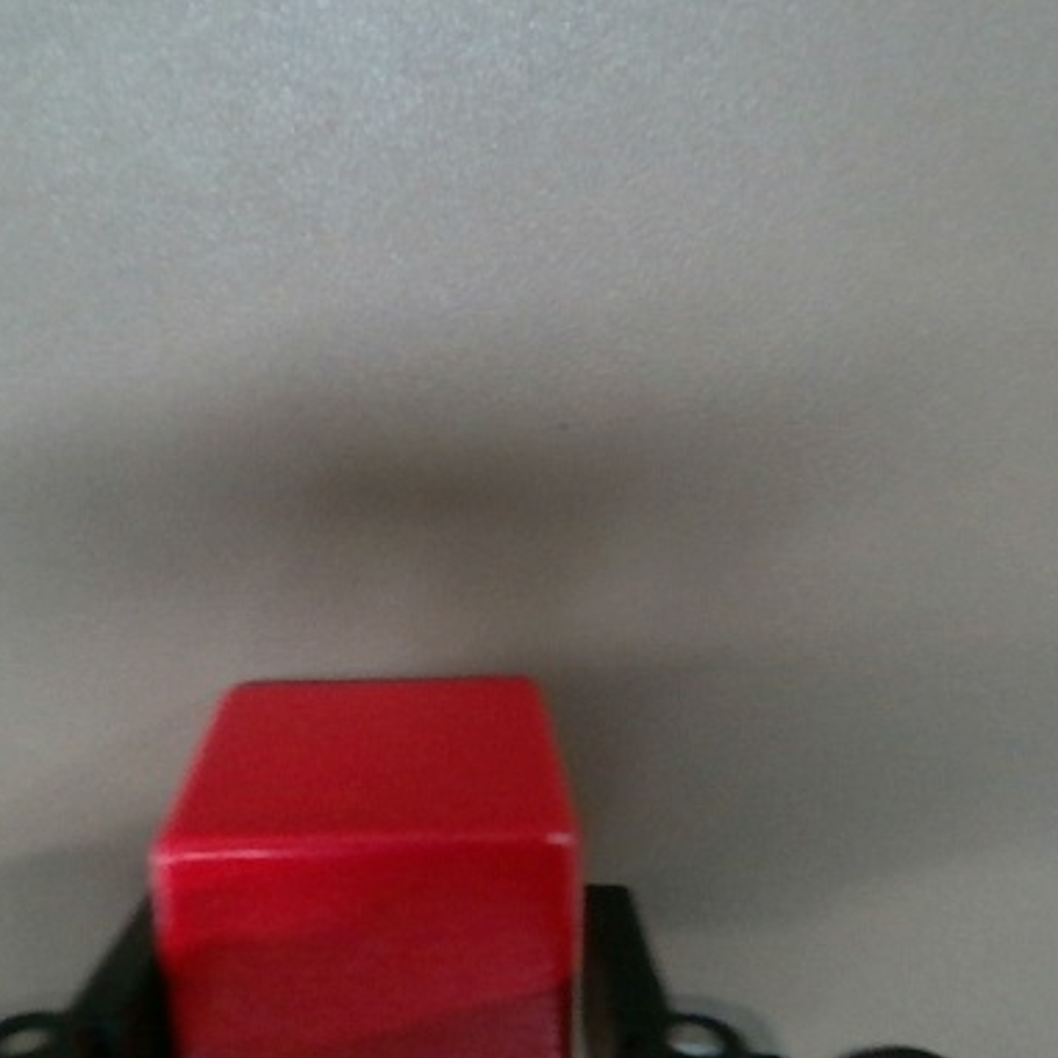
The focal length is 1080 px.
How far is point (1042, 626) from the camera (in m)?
0.16
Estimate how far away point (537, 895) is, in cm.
12.7
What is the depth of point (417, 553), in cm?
15.4
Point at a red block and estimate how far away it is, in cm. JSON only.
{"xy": [367, 856], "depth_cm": 12.5}
